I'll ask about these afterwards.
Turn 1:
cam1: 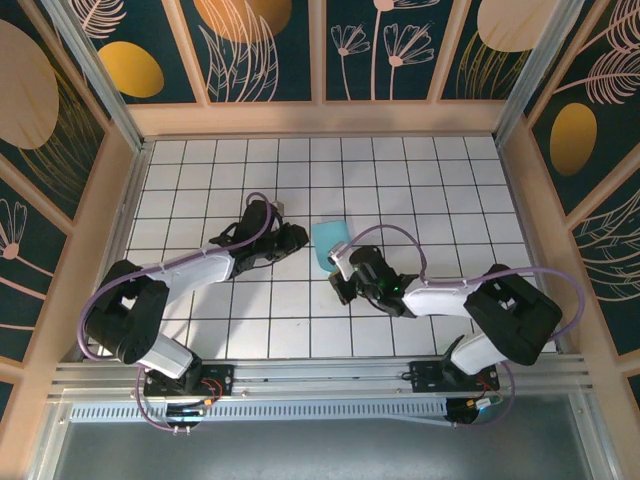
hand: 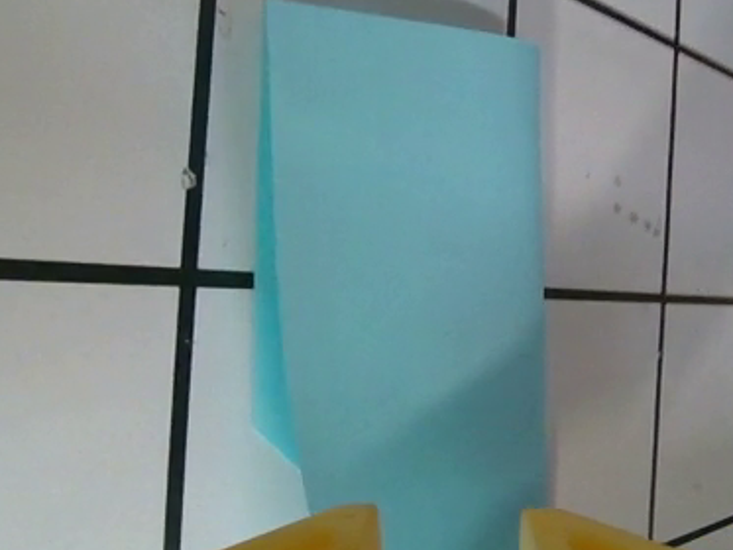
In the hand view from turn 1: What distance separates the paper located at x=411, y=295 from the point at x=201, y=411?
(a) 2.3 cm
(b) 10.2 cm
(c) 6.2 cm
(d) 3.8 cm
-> (c) 6.2 cm
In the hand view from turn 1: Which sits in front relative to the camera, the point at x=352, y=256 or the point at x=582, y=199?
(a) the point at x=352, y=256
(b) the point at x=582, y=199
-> (a) the point at x=352, y=256
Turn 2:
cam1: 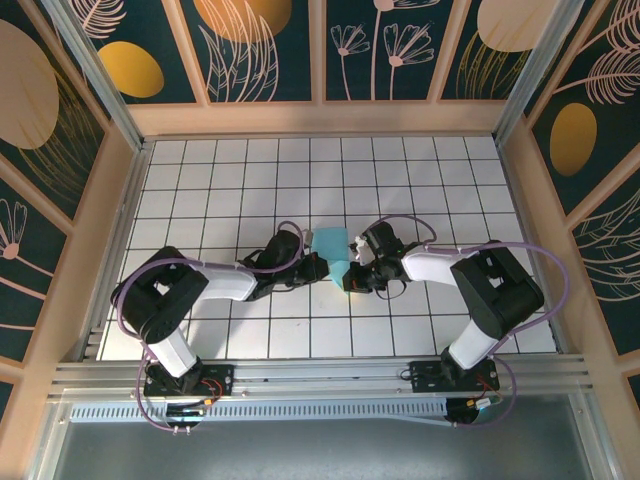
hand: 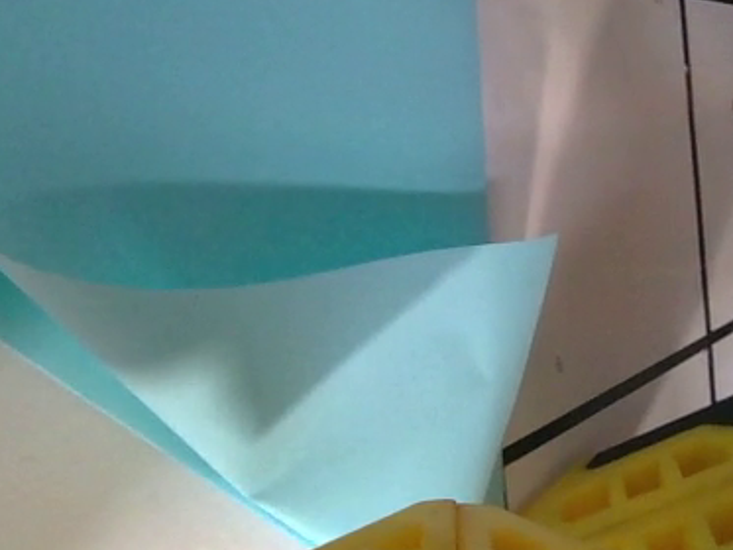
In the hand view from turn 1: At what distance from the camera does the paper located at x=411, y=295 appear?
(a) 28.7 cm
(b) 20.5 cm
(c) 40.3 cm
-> (b) 20.5 cm
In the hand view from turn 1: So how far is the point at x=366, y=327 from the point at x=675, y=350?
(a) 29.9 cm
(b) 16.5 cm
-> (b) 16.5 cm
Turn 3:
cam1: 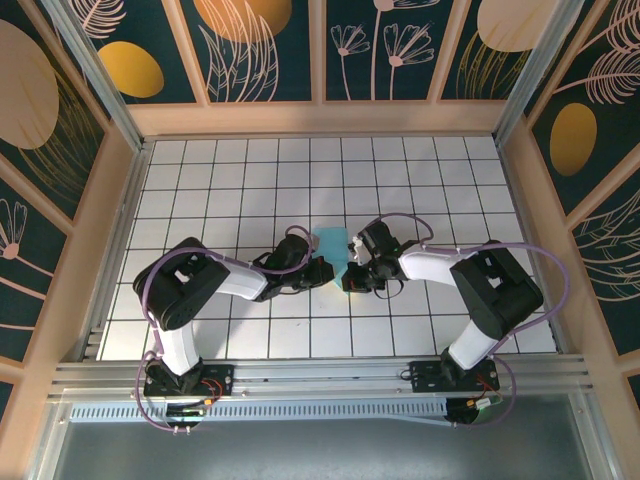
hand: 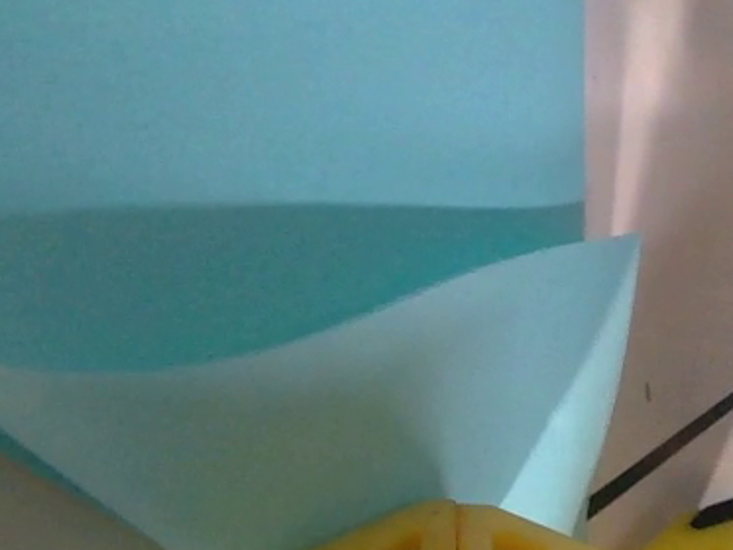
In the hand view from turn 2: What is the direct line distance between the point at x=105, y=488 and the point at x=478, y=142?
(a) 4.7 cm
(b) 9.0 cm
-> (b) 9.0 cm
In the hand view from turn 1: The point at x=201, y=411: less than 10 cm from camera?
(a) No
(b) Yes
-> (a) No
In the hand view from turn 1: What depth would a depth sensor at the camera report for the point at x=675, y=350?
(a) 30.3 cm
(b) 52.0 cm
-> (a) 30.3 cm
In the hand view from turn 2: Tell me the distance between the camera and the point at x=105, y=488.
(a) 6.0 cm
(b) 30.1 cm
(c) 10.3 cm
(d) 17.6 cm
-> (c) 10.3 cm
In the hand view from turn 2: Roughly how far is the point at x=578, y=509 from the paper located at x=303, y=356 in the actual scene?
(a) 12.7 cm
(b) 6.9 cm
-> (b) 6.9 cm
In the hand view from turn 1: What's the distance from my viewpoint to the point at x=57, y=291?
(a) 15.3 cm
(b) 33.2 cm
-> (a) 15.3 cm
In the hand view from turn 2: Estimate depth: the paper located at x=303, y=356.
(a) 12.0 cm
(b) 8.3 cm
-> (a) 12.0 cm
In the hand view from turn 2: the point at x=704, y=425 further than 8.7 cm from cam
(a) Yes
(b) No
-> (a) Yes
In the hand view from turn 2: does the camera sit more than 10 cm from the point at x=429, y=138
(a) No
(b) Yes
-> (b) Yes
